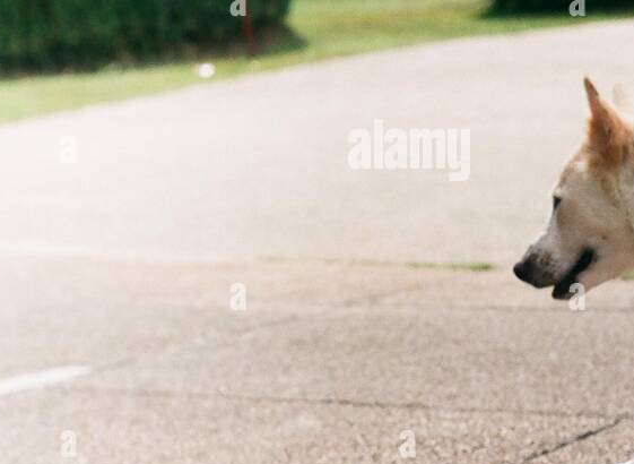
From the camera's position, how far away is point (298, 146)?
1454 centimetres

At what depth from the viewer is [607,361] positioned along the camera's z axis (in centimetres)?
719

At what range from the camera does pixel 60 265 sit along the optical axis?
1065cm

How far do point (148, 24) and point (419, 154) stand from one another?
1003 centimetres

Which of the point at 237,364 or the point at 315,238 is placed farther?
the point at 315,238

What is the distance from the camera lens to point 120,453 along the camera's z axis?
6.40 m

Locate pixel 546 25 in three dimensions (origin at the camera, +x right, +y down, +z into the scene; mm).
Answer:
(2763, -2486, 21679)

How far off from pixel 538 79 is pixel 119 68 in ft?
25.3

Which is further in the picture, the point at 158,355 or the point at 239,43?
the point at 239,43

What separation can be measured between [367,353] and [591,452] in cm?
194

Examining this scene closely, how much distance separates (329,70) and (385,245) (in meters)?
8.99

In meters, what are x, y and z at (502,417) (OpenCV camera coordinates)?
(0.66, 0.66, 6.45)

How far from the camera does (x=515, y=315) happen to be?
327 inches

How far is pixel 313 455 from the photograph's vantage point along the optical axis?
6.14 meters

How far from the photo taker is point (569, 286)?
545 centimetres

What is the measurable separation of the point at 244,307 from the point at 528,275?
3688 millimetres

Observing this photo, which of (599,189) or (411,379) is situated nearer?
(599,189)

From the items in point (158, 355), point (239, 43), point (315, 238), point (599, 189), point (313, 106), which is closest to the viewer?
point (599, 189)

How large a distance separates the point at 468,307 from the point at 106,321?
5.82 feet

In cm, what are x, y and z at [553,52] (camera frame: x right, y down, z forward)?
(242, -184, 1847)

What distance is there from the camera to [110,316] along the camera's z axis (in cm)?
903

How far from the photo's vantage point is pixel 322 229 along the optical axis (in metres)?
11.1

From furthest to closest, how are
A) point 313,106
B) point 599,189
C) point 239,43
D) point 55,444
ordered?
point 239,43 > point 313,106 > point 55,444 > point 599,189
